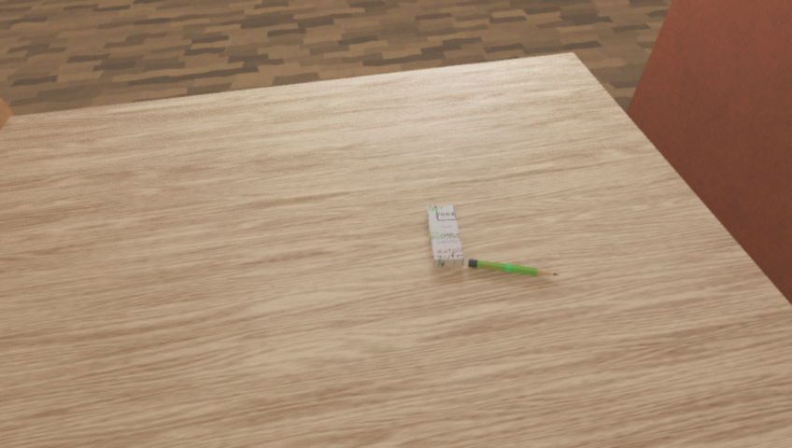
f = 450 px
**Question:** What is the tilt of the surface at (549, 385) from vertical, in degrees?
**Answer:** 90 deg.

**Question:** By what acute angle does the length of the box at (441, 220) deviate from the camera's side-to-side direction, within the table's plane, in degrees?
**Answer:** 87 deg.

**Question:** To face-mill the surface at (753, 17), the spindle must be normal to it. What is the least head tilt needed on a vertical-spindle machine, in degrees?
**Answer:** 90 deg.

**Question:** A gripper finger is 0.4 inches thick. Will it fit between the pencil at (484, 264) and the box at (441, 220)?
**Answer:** Nope.

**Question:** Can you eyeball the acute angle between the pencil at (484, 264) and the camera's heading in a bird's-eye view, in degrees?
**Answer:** 77 deg.

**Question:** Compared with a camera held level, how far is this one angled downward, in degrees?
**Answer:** 49 deg.

